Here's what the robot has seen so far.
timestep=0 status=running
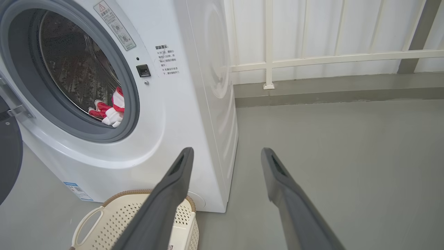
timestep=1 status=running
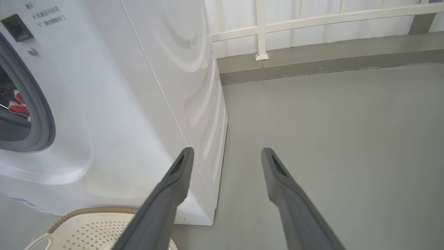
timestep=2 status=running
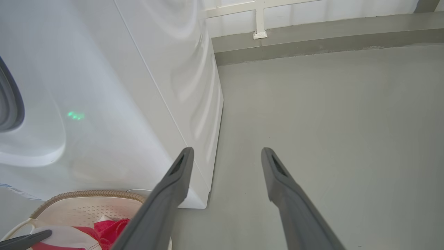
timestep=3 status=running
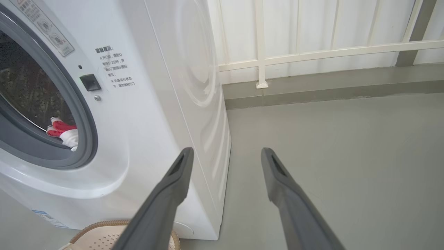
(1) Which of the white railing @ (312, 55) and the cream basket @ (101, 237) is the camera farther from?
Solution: The white railing.
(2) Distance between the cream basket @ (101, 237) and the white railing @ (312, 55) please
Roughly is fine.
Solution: About 120 centimetres.
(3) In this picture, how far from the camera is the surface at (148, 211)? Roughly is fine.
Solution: About 6 centimetres.
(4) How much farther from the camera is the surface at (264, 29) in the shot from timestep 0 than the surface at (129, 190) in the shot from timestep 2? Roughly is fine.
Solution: 66 centimetres.
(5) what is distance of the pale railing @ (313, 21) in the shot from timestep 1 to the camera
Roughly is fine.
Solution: About 83 centimetres.
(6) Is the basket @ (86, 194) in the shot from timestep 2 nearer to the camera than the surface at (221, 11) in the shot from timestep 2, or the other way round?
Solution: The basket @ (86, 194) in the shot from timestep 2.
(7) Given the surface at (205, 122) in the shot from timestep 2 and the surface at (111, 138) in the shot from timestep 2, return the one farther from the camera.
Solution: The surface at (205, 122) in the shot from timestep 2.
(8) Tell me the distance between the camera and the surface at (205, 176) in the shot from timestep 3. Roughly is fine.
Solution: About 38 centimetres.
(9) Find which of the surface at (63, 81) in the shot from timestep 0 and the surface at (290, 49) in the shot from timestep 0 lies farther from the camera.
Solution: The surface at (290, 49) in the shot from timestep 0.
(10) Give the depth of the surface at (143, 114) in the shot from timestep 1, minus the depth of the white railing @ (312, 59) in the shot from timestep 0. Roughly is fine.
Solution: -84 centimetres.
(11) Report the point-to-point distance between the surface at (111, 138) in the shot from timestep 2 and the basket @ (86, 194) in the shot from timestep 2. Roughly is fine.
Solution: About 22 centimetres.
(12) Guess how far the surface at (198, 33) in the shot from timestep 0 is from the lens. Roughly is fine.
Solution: About 33 centimetres.
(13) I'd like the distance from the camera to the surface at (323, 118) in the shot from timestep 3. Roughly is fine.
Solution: About 81 centimetres.
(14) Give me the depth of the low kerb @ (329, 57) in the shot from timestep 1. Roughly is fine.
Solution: About 84 centimetres.
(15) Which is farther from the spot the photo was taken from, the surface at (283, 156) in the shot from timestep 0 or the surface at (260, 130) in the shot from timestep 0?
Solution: The surface at (260, 130) in the shot from timestep 0.
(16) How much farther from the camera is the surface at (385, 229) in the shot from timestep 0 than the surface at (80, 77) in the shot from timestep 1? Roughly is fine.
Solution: 27 centimetres.
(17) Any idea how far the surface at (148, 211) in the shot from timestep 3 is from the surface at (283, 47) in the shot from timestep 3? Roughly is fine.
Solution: About 111 centimetres.
